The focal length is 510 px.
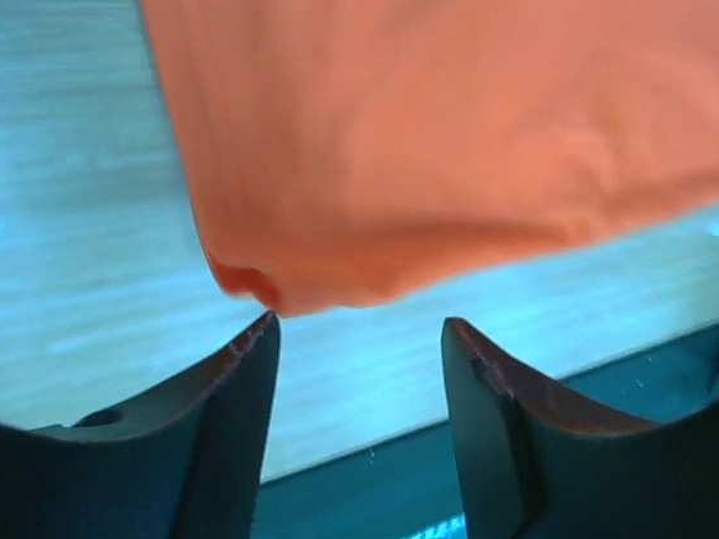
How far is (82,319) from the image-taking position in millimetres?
189

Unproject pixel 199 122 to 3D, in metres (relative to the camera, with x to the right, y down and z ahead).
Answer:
(-0.054, -0.050, 0.169)

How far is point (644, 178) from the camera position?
27.3 cm

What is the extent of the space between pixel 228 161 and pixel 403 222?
0.081m

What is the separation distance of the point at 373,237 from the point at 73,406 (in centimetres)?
14.1

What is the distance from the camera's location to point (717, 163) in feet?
0.955

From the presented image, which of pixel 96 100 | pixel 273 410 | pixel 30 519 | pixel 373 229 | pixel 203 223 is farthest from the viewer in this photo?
pixel 273 410

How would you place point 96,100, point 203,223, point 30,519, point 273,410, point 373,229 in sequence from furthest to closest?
point 273,410 > point 373,229 > point 203,223 > point 96,100 > point 30,519

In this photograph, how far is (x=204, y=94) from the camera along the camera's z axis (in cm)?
16.5

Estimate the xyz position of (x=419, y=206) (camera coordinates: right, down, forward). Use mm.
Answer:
(27, -28, 222)

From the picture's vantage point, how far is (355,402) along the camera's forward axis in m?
0.272

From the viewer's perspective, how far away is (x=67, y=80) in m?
0.149

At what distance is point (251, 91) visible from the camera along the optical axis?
170mm

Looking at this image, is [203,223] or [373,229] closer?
[203,223]

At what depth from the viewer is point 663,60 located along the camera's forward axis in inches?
9.21

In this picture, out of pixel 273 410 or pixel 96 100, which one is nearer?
pixel 96 100

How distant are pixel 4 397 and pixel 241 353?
0.140 meters

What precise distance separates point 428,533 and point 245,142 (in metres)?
0.319

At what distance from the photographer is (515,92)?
211 millimetres

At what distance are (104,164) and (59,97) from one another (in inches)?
0.91

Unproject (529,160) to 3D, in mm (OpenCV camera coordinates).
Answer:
(81, -52, 234)

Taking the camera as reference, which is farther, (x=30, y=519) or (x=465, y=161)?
(x=465, y=161)

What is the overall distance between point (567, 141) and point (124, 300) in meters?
0.207
